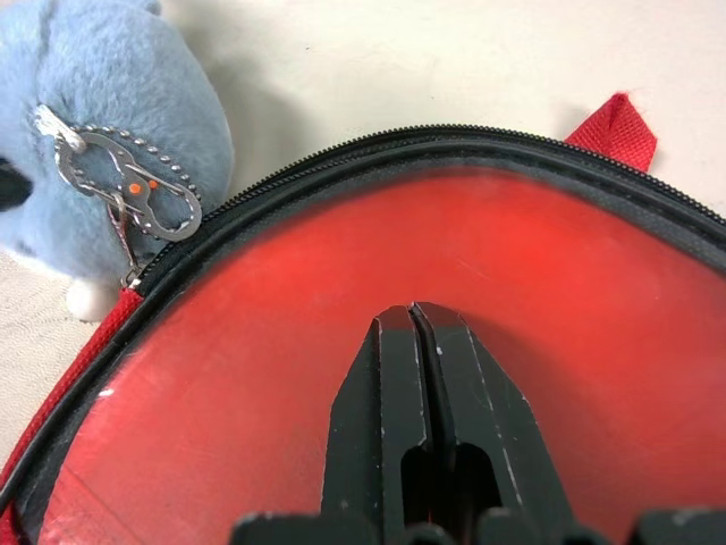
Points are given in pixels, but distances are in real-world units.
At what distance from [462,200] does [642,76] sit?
84 mm

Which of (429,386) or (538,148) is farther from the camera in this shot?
(538,148)

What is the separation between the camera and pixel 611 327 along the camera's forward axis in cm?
10.0

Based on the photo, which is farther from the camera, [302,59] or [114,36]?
[302,59]

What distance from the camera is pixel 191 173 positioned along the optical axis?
0.12 metres

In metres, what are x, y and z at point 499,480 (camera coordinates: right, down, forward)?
(0.018, 0.027, 0.057)

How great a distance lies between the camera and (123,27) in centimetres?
10.4

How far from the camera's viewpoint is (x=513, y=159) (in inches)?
4.60

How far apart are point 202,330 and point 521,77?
0.428 ft

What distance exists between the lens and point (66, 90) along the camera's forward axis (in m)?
0.10

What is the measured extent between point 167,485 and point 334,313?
5.4 centimetres

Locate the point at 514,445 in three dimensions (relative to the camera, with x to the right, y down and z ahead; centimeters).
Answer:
(2.2, 2.4, 6.1)

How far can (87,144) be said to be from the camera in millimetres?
102

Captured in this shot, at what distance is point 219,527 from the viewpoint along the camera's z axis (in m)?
0.10

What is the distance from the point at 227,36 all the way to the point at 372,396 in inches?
6.59

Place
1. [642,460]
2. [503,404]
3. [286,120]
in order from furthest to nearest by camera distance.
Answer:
[286,120], [642,460], [503,404]

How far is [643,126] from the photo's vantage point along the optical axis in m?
0.13

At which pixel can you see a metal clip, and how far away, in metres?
(126, 187), 0.110 metres
